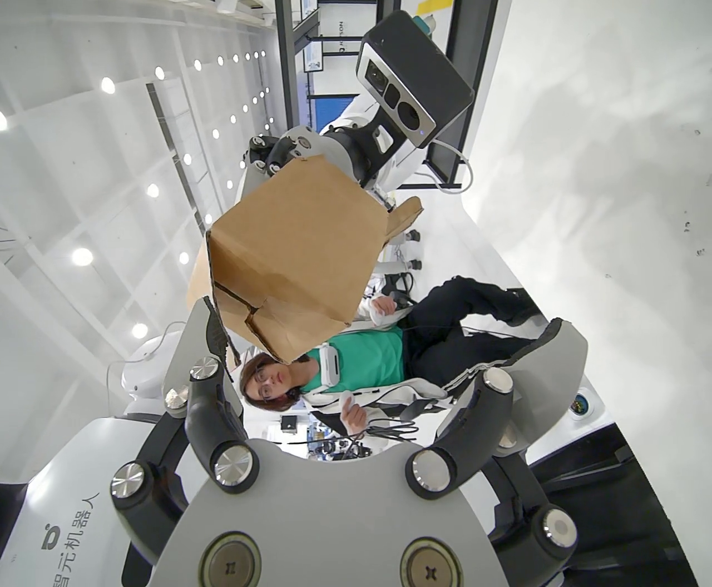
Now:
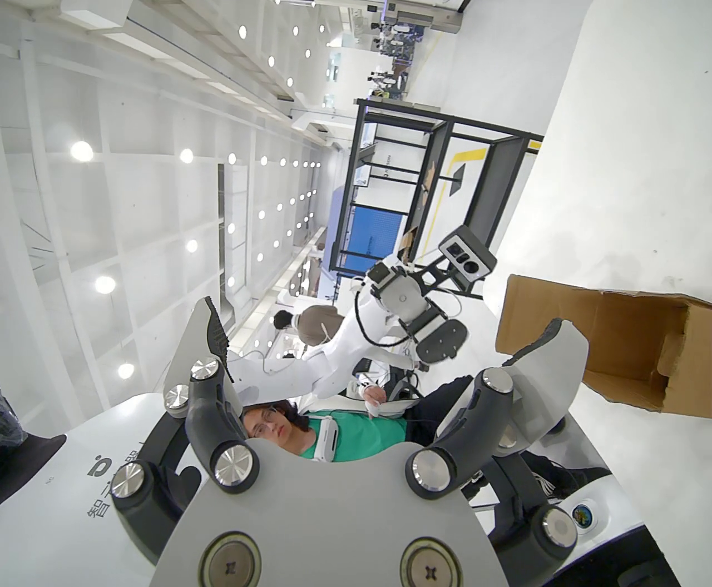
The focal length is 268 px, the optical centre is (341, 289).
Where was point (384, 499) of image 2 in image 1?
on the gripper
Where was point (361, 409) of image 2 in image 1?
[360, 332]
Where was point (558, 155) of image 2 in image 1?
out of view
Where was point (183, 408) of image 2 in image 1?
on the gripper
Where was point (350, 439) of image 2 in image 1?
[350, 359]
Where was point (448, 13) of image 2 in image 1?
out of view
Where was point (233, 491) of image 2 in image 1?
on the gripper
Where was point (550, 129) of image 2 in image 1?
out of view
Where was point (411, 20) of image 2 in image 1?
out of view
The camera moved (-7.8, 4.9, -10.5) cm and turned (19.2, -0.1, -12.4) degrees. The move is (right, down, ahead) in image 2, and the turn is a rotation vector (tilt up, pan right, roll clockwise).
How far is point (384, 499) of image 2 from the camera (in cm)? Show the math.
Same point in image 1: it moves with the camera, so can't triangulate
Depth ≈ 5.3 cm
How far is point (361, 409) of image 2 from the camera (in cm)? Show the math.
Same point in image 1: (360, 332)
Lens distortion: small
Without the rotation = (360, 332) rotated by (-19.2, 0.1, 12.4) degrees = (341, 436)
Disparity in y = 436 − 409 = 27 px
Pixels from centre = 436 − 289 = 147 px
Depth = (focal length × move down − pixels from centre × move ahead) ÷ disparity = (268 × 4.9 − 147 × (-10.5)) ÷ 27 = (1313.2 − (-1543.5)) ÷ 27 = 2856.7 ÷ 27 = 105.8 cm
